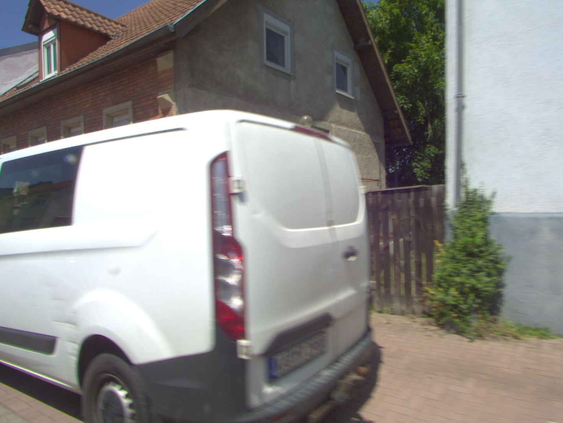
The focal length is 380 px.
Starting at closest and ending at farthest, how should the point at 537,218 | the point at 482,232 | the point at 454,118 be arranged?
the point at 537,218, the point at 482,232, the point at 454,118

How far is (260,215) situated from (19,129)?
1347 cm

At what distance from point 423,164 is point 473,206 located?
11855 mm

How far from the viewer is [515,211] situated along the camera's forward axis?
160 inches

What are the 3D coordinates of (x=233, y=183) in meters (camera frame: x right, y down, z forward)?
(-0.23, -0.13, 1.92)

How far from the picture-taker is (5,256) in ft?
9.50

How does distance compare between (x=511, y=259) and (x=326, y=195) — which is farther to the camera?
(x=511, y=259)

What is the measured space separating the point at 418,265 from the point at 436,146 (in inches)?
584

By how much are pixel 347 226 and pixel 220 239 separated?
104cm

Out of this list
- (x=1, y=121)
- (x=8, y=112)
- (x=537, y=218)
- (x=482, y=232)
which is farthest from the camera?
(x=1, y=121)

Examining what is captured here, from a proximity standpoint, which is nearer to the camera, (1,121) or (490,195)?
(490,195)

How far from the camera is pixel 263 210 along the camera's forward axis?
6.50 feet

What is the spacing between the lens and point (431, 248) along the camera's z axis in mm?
4699

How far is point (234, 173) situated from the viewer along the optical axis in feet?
6.56

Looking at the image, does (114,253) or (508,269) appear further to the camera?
(508,269)

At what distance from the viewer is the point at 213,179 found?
1921mm

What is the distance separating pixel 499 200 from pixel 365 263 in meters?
2.37

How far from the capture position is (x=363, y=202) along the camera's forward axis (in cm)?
293

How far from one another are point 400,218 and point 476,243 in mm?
1106

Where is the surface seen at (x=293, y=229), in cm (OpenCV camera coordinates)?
(7, 10, 209)

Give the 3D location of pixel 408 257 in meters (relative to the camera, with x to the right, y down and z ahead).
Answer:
(1.67, 0.58, 4.90)

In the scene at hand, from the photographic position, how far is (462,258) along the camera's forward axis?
4.08 m

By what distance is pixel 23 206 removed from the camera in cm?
349
